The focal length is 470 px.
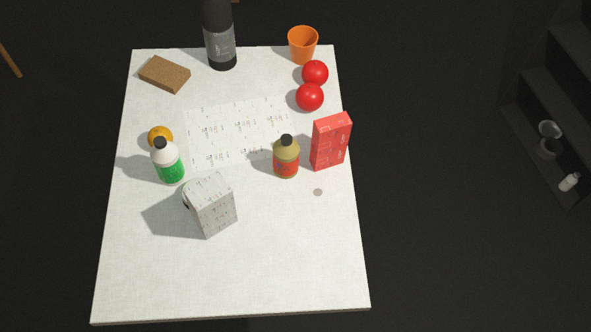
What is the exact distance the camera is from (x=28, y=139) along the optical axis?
7.568ft

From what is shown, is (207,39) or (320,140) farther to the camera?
(207,39)

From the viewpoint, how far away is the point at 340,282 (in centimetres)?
110.7

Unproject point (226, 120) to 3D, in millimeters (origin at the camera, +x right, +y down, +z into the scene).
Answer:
(-196, -130, 1340)

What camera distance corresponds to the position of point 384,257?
205.0 cm

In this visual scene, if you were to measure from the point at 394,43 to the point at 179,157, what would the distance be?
1.91 meters

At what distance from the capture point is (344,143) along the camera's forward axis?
1192 mm

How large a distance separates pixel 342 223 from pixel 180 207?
1.350 ft

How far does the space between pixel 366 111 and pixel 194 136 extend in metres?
1.34

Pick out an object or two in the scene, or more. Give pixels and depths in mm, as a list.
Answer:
- bottle [285, 157]: 1159 mm
- box [212, 204]: 1031 mm

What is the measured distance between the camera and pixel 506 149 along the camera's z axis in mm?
2366

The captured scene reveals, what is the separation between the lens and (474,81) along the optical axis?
259.3 centimetres

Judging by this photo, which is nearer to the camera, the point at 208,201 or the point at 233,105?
the point at 208,201

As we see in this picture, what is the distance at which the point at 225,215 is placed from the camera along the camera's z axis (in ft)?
3.64

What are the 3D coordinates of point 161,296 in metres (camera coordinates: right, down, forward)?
(-0.307, 0.298, 1.078)

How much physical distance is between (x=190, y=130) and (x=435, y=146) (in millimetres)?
1443

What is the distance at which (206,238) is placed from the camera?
1.15 metres

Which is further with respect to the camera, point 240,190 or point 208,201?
point 240,190
